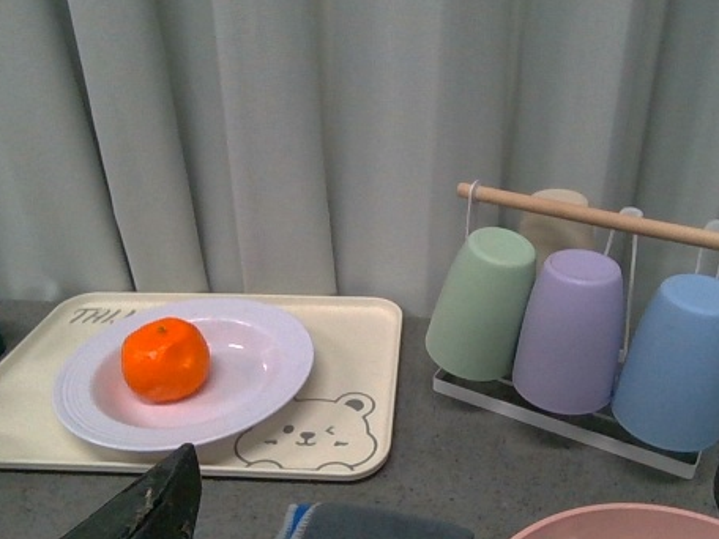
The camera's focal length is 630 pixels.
> camera to the surface at 678,174 distance pls
I need it in cm.
62.0 cm
> how far away is the surface at 305,263 from the cup rack seen at 566,208
I need it in cm.
30.2 cm
